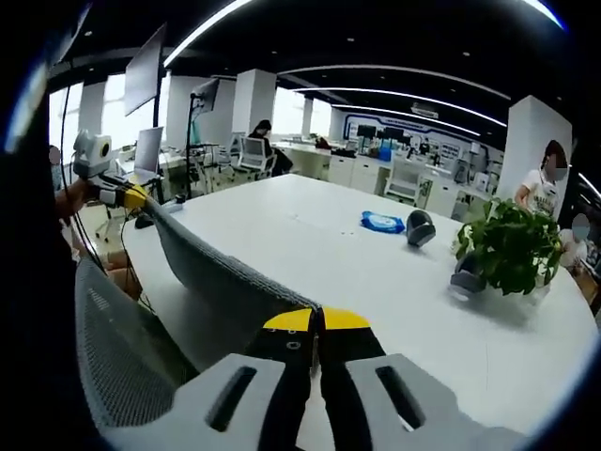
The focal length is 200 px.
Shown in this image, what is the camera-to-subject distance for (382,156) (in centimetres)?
340.0

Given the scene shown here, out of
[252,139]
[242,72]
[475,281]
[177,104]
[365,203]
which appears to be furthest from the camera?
[242,72]

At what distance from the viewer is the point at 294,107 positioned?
564.4cm

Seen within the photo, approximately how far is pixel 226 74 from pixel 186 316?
557.6cm

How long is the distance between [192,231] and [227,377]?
645mm

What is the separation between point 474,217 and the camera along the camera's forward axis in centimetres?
256.9

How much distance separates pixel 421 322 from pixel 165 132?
5.062m

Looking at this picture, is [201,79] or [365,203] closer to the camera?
[365,203]

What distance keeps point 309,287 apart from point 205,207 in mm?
592

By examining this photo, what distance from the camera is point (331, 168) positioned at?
306.0 centimetres

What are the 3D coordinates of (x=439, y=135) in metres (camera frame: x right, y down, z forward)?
(4.164, -2.719, 5.081)

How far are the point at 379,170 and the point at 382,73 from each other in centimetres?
284.8

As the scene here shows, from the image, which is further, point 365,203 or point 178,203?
point 365,203

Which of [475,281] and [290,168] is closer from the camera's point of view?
[475,281]

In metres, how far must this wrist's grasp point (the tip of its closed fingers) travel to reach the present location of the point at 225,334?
0.275

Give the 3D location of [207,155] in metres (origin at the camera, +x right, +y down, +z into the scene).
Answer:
(-1.337, -0.816, 2.203)

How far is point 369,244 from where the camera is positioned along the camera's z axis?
0.631 meters

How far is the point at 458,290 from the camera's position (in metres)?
0.406

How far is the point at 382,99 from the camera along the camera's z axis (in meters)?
5.429

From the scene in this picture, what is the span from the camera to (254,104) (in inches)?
155.06

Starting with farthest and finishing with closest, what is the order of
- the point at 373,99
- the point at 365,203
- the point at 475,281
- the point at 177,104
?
the point at 373,99 → the point at 177,104 → the point at 365,203 → the point at 475,281

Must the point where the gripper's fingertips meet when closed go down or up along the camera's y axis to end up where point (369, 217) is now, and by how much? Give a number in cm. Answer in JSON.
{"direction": "up", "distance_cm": 6.2}

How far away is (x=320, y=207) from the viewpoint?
0.892 metres

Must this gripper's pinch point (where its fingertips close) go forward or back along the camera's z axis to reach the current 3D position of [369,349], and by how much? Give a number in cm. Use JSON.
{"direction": "back", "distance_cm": 6.6}

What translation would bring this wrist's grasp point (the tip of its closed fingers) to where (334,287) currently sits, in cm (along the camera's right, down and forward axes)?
(4.3, 10.2, 31.2)

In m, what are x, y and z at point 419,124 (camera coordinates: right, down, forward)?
(3.525, -3.091, 5.257)

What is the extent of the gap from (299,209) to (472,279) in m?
0.684
